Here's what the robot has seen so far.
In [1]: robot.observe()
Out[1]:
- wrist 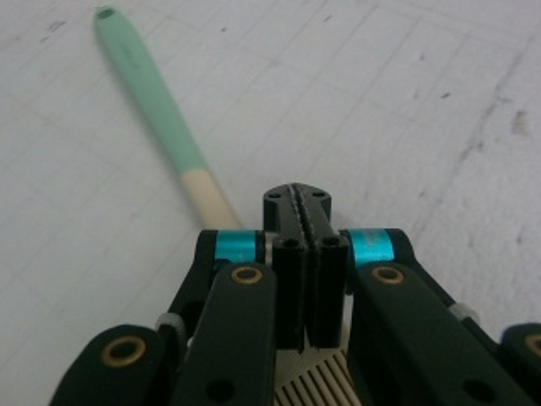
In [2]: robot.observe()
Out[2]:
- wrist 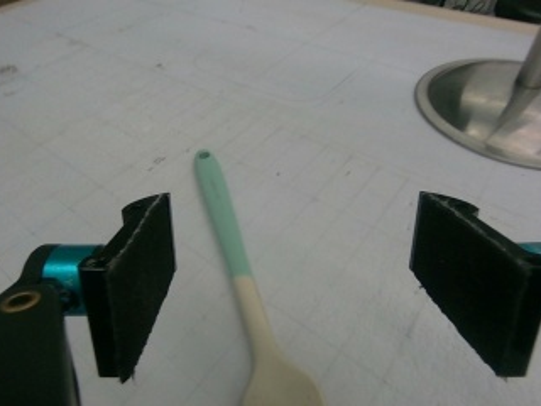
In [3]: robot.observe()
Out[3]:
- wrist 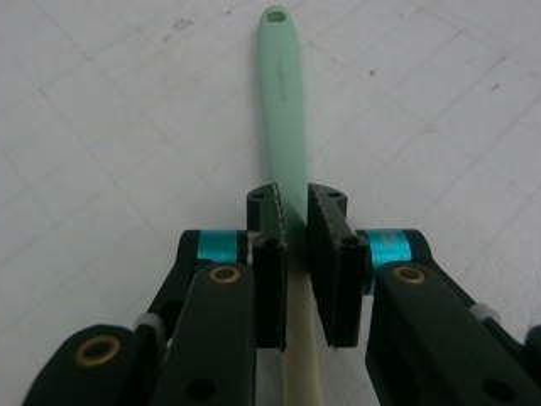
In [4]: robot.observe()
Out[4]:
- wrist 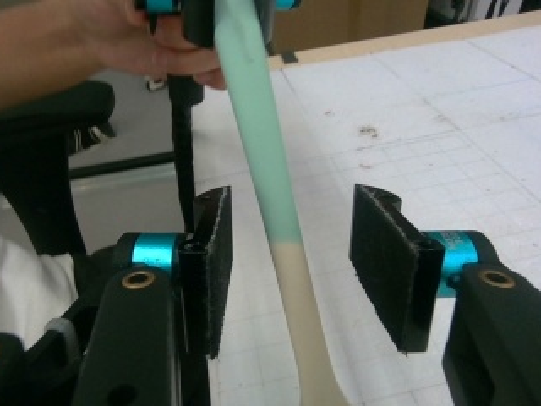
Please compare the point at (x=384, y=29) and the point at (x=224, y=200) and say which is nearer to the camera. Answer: the point at (x=224, y=200)
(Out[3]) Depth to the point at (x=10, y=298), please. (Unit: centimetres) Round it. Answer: approx. 11 centimetres
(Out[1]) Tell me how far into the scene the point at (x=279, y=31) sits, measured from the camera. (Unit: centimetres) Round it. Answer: approx. 16 centimetres
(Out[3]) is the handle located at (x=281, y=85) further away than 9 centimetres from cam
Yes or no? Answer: yes
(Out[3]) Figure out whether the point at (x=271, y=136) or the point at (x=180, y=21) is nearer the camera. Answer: the point at (x=271, y=136)
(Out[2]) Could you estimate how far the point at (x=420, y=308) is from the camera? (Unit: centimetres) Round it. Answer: approx. 17 centimetres
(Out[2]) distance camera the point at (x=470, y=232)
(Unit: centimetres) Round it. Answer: approx. 8 centimetres
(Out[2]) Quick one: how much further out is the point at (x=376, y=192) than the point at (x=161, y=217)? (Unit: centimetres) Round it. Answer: approx. 14 centimetres
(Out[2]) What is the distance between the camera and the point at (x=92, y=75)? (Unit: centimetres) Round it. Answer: approx. 34 centimetres
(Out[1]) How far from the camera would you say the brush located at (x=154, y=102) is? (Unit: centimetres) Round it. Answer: approx. 14 centimetres
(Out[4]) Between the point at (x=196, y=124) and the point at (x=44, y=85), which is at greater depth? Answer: the point at (x=196, y=124)
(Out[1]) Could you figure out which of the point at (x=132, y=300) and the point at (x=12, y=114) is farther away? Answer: the point at (x=12, y=114)
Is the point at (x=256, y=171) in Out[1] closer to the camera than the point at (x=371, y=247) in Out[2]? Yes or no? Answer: yes
